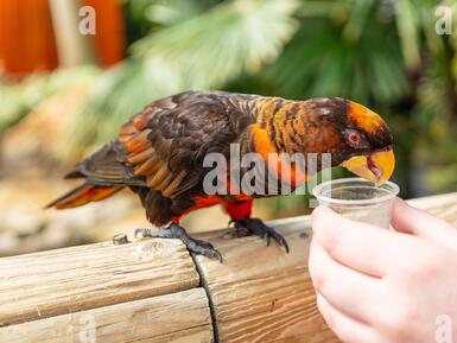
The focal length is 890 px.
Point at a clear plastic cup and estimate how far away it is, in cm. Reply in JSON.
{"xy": [359, 199], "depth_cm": 50.0}
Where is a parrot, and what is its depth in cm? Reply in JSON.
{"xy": [215, 128], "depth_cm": 60.5}
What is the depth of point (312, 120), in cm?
55.4
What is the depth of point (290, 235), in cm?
59.5
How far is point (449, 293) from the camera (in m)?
0.420
